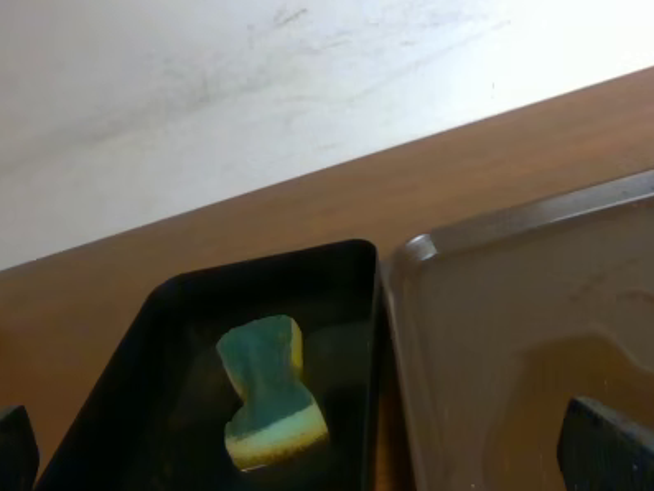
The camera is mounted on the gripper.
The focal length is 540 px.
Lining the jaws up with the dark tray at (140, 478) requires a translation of ten centimetres left and twenty centimetres down.
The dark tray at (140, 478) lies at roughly thirty-two centimetres from the camera.
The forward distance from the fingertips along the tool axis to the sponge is fourteen centimetres.
